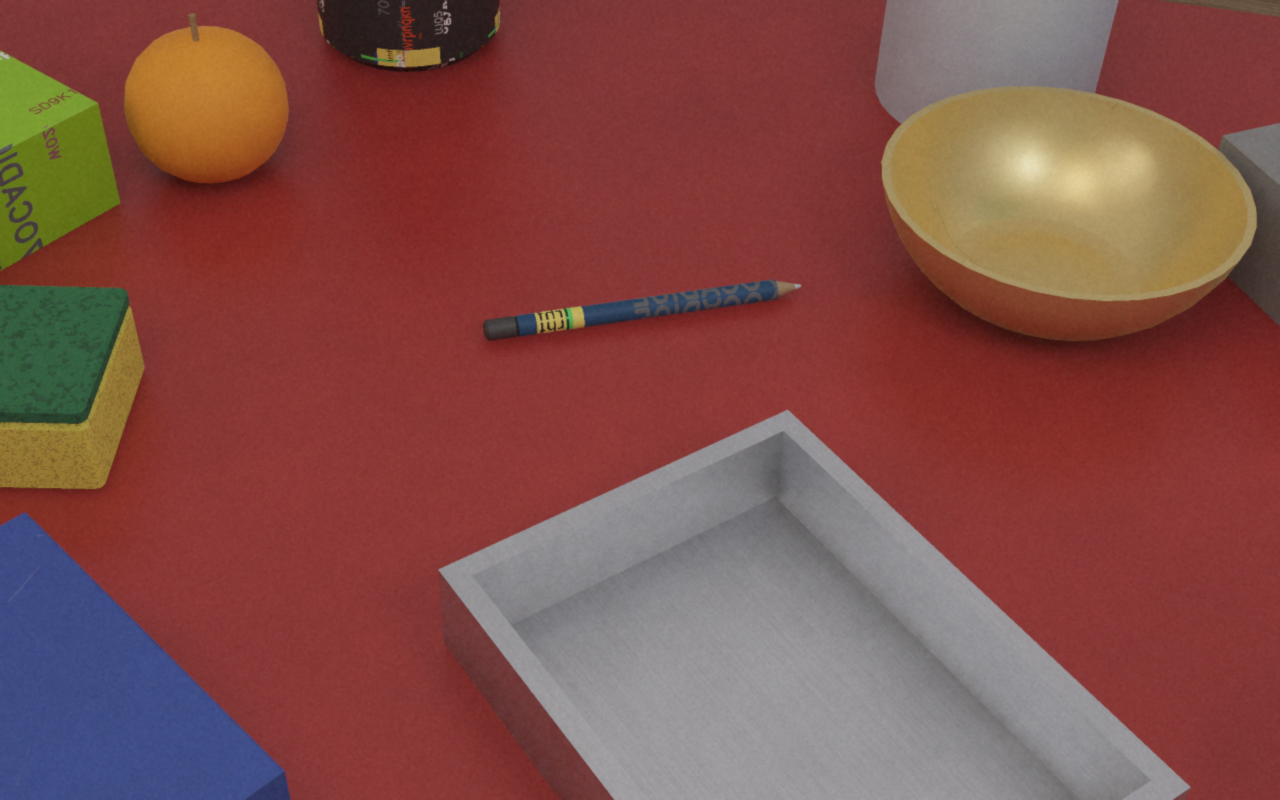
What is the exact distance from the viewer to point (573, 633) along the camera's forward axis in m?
0.467

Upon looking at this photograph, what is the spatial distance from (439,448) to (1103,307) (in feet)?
0.718

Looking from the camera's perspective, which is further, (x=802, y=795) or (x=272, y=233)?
(x=272, y=233)

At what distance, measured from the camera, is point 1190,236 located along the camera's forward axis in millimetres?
590

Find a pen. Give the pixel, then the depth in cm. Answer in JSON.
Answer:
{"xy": [635, 309], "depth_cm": 57.2}

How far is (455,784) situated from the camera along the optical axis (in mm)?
432

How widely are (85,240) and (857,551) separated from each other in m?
0.312

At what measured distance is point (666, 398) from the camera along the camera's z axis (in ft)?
1.795

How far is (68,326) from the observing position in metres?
0.511

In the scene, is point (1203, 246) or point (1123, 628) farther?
point (1203, 246)

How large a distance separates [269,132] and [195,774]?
305 millimetres

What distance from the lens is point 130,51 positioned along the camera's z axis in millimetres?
700

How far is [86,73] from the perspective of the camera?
0.685 meters

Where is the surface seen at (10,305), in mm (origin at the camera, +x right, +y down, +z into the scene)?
(-200, -30, 518)

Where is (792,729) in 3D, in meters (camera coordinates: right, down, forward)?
(0.042, 0.090, 0.445)

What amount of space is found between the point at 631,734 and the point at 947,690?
0.295 feet

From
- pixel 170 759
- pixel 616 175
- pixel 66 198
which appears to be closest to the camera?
pixel 170 759

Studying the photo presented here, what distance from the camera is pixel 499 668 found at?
432mm
